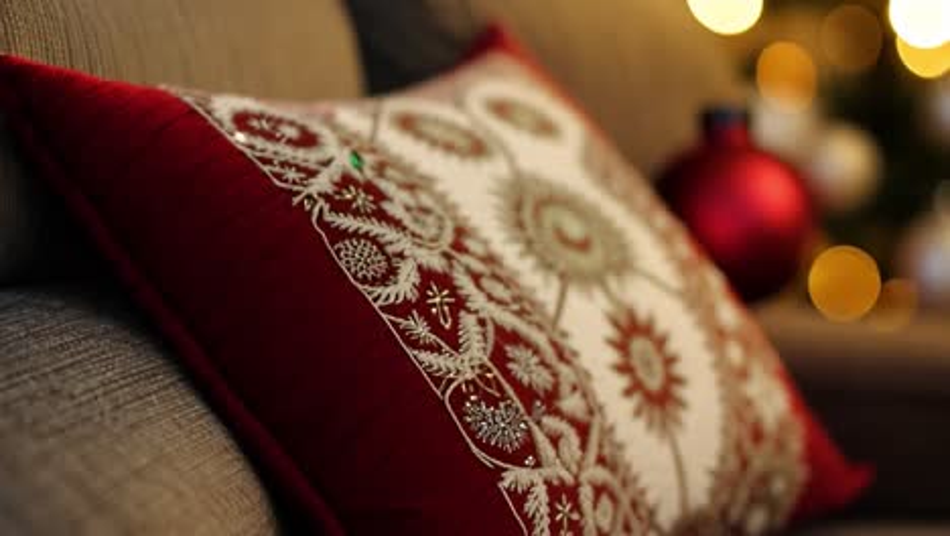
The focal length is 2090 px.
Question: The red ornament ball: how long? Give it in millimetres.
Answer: 100 millimetres

